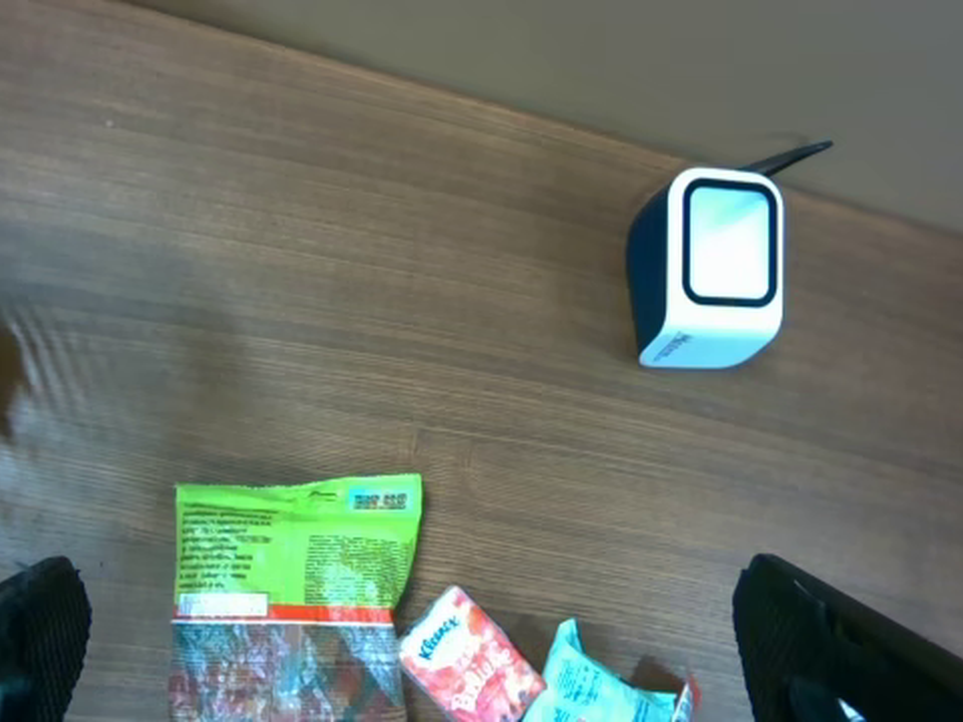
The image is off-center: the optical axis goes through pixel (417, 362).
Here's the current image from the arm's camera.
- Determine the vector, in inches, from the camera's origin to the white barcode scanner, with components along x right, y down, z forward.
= (7.6, -3.2, 16.9)
